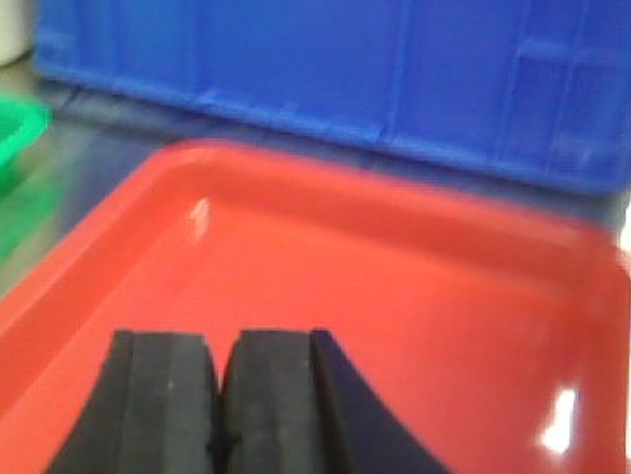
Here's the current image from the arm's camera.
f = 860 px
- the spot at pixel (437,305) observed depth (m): 0.428
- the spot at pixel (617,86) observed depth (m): 0.482
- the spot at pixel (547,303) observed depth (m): 0.434
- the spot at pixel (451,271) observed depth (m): 0.449
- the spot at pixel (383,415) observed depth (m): 0.100
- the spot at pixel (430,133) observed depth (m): 0.533
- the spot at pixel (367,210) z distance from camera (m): 0.455
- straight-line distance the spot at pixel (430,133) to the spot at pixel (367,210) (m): 0.102
